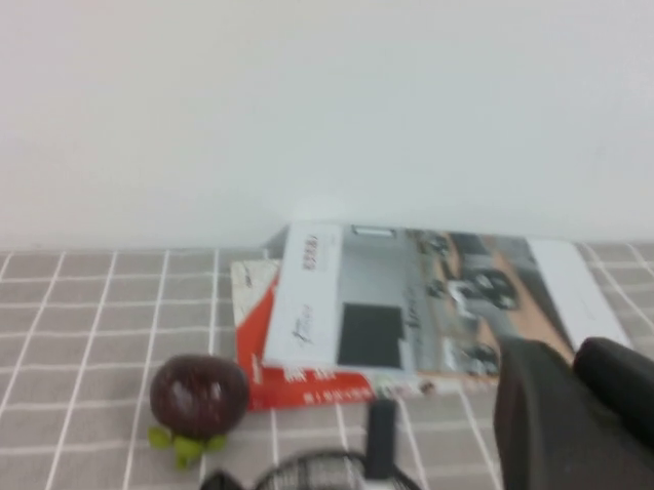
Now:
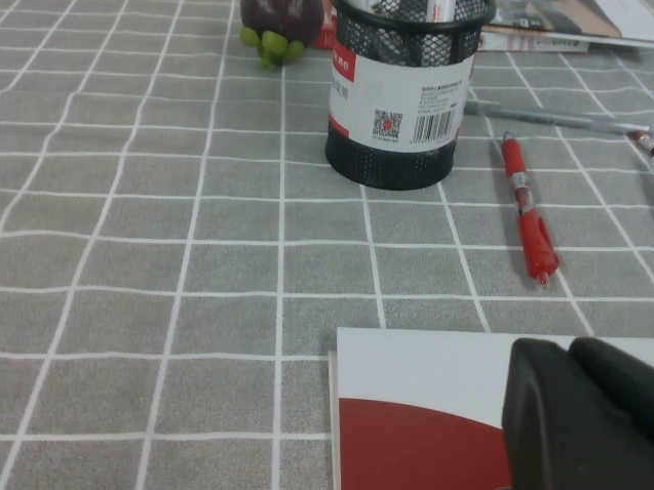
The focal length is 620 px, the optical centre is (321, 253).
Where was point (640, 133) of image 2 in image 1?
out of view
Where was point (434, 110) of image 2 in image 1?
out of view
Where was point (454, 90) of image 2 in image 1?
out of view
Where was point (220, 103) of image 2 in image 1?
out of view
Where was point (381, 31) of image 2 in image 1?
out of view
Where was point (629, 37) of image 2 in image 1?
hidden
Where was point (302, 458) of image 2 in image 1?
out of view
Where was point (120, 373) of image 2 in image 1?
out of view
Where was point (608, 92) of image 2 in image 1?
hidden
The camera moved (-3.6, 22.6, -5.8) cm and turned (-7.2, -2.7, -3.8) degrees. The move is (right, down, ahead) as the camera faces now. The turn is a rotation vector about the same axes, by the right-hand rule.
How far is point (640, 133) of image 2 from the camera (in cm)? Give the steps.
In image 1: out of view, so can't triangulate
Depth by eye: about 43.5 cm
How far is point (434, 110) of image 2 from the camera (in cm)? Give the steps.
In image 1: out of view, so can't triangulate
Depth by eye: about 34.3 cm
